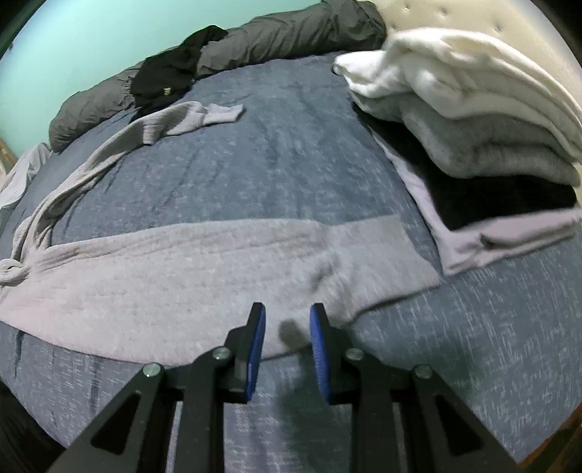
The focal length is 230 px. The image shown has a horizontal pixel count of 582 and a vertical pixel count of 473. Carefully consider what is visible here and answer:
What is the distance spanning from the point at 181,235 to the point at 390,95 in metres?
0.262

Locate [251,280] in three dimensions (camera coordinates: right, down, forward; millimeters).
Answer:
(-33, 37, 191)

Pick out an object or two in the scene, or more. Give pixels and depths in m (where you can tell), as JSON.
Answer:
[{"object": "blue bedspread", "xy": [281, 163], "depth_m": 0.298}, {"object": "dark grey rolled quilt", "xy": [273, 36]}, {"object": "light grey fuzzy sweater", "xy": [198, 264], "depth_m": 0.211}, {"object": "black garment", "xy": [172, 77], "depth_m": 0.652}]

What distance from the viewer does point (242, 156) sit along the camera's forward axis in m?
0.327

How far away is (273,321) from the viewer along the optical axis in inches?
6.40

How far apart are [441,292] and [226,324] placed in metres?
0.176

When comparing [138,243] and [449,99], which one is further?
[138,243]

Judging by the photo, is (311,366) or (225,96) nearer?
(311,366)

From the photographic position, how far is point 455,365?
11.5cm

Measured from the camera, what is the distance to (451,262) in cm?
15.6

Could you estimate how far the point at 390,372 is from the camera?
0.065 metres

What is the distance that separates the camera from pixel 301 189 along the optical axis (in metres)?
0.259

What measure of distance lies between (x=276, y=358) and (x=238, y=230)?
0.125 meters

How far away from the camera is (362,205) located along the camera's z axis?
8.92 inches

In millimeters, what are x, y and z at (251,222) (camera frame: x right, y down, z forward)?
(-39, -14, 224)

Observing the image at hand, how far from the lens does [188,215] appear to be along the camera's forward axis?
0.889ft

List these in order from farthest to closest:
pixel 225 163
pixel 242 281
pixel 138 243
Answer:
pixel 225 163 > pixel 138 243 > pixel 242 281

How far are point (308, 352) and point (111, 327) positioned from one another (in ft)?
0.693
